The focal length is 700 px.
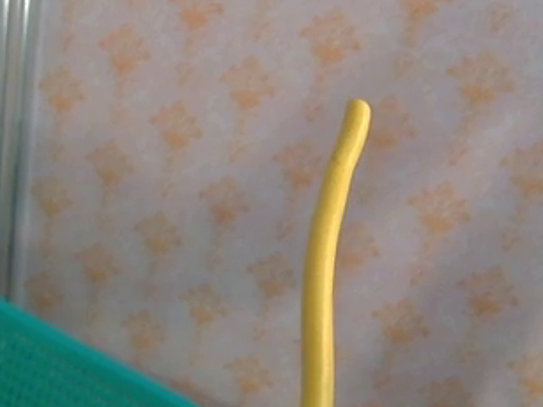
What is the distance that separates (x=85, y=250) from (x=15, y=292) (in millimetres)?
125

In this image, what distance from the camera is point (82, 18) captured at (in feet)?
2.475

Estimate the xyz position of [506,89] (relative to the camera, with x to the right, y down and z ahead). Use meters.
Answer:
(0.205, -0.098, 0.614)

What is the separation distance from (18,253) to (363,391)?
44.8 centimetres

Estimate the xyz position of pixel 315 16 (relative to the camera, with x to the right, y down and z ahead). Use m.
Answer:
(0.041, -0.170, 0.664)

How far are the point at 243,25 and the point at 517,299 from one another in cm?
36.9

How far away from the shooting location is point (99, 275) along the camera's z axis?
0.824m

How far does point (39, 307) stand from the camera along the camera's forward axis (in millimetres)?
872

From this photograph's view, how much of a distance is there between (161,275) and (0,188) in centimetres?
21.4

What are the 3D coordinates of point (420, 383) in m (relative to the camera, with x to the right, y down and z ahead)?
(0.152, 0.184, 0.695)

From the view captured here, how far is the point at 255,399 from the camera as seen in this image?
30.61 inches

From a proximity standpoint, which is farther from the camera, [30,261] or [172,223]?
[30,261]

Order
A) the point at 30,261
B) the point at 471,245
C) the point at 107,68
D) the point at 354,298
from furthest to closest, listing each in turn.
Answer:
the point at 30,261 > the point at 107,68 > the point at 354,298 > the point at 471,245

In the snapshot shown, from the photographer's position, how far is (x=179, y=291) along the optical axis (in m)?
0.785

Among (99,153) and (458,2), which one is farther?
(99,153)

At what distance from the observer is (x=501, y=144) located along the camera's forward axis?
624mm

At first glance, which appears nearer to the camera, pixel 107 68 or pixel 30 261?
pixel 107 68

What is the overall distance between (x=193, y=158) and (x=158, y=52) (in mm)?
112

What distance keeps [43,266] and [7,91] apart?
21.1 cm

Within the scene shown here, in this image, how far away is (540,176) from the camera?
2.023ft

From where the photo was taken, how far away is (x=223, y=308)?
0.768 meters

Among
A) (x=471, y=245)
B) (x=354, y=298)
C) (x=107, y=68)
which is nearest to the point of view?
(x=471, y=245)

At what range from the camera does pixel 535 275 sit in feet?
2.080
